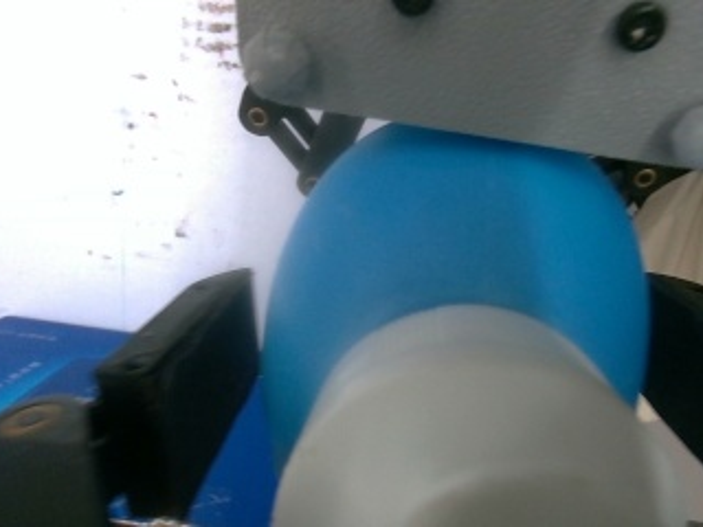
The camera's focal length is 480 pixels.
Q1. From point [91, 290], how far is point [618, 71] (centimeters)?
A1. About 37.6cm apart.

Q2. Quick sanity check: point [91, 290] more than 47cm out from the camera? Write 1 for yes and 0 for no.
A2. 0

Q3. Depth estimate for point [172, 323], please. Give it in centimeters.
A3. It's about 8.2cm away.

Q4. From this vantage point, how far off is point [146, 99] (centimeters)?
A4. It's about 32.0cm away.

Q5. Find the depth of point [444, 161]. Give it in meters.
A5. That's 0.077m.

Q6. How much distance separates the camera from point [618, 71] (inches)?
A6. Close to 2.6in.

